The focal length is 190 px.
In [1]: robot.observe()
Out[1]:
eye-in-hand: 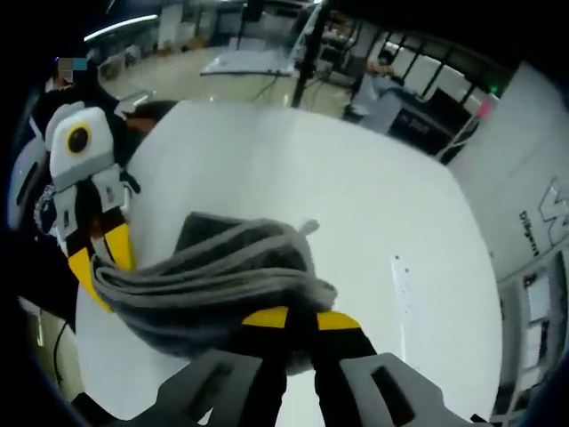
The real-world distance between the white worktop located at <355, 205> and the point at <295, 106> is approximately 21 inches.
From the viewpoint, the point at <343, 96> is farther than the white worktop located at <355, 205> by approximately 93 inches.
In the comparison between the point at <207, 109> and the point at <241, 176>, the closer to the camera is the point at <241, 176>.
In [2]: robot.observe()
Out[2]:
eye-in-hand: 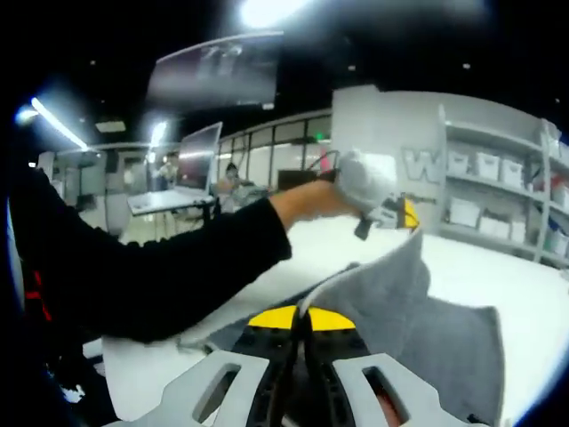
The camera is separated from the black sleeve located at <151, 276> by 6 inches.
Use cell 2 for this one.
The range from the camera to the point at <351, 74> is 84 inches.
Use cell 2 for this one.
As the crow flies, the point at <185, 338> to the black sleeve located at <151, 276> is 4 inches.
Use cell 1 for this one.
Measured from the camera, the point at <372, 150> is 20 inches away.
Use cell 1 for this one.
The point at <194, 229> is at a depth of 9 inches.
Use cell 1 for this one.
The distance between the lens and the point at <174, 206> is 11 inches.
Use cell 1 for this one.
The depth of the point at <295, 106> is 26 inches.
